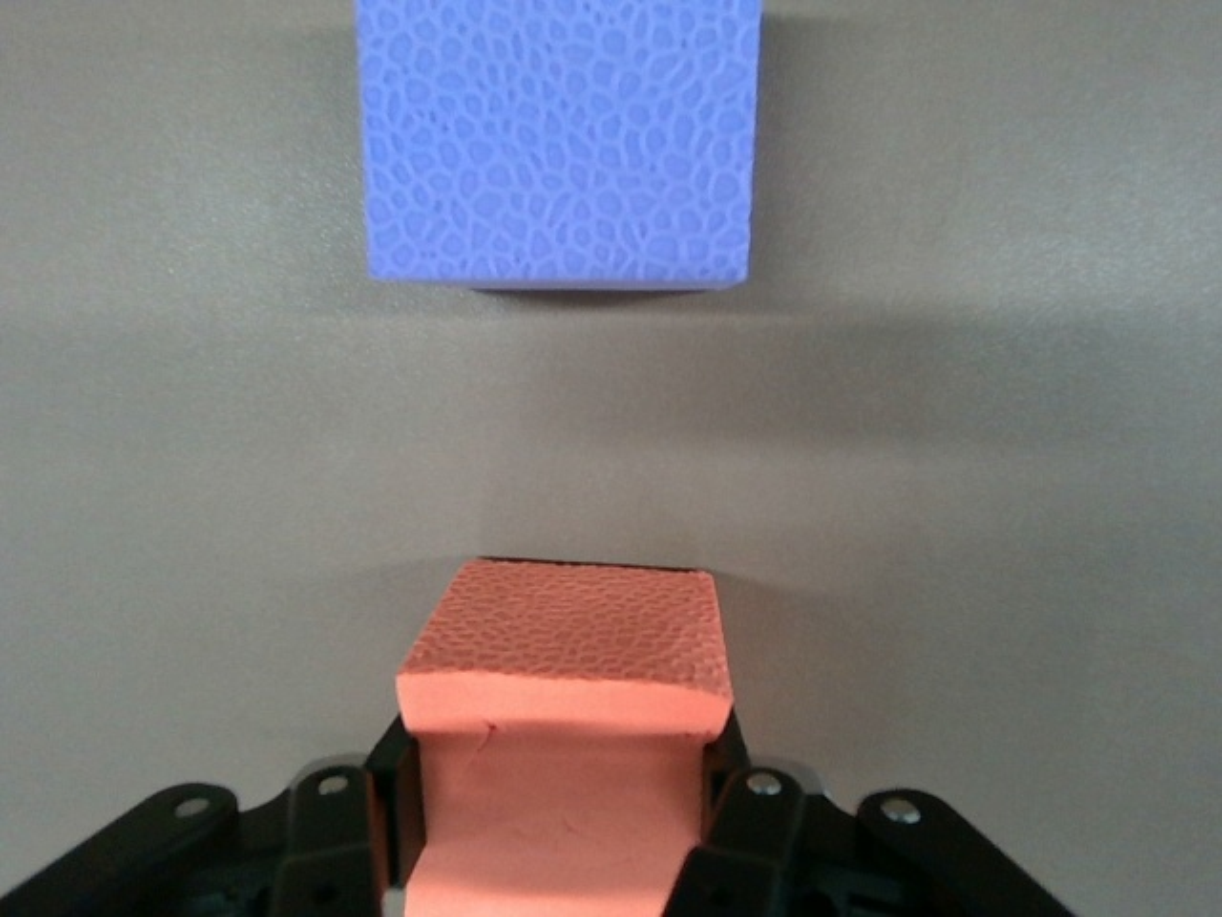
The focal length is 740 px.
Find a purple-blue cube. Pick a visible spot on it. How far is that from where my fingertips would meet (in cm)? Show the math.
Where the fingertips would meet: pixel (570, 746), depth ≈ 16.4 cm
Purple-blue cube: pixel (562, 144), depth ≈ 11.0 cm
Forward = object depth - fingertip depth = 11.0 - 16.4 = -5.4 cm
Right of the fingertips ≈ 0.2 cm
Down from the fingertips ≈ -11.0 cm
Straight-line distance = √(forward² + right² + down²) = √((-5.4)² + 0.2² + (-11.0)²) = 12.3 cm
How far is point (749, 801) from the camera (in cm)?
11.1
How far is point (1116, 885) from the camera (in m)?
0.196
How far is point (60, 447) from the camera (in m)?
0.187
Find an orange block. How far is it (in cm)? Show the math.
Location: (566, 686)
Edge pixels: (419, 738), (713, 738)
Size in the image = 713 - 419 = 294 px
Physical size ≈ 5.3 cm
Depth = focal length × physical size / size in the image = 740 × 5.3 / 294 = 13.3 cm
